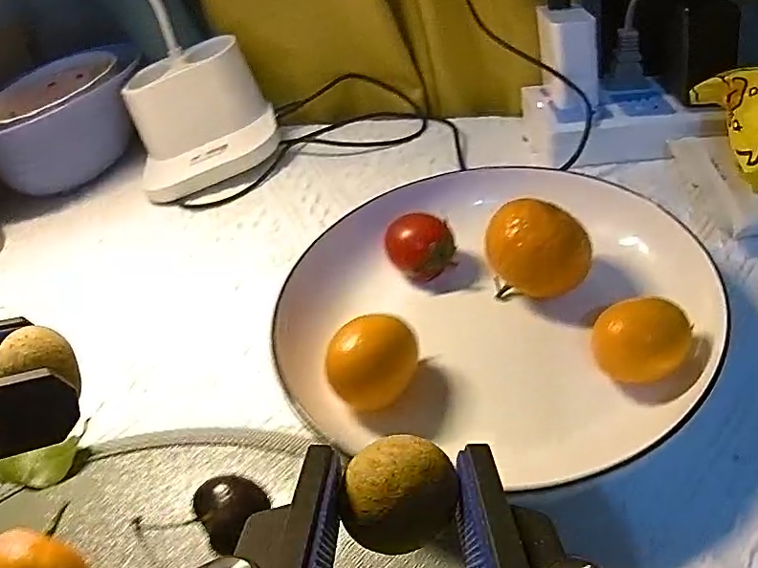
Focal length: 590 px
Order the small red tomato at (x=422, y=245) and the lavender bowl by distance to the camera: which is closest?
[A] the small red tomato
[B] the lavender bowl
[A] the small red tomato
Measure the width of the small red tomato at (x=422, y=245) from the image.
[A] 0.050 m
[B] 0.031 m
[B] 0.031 m
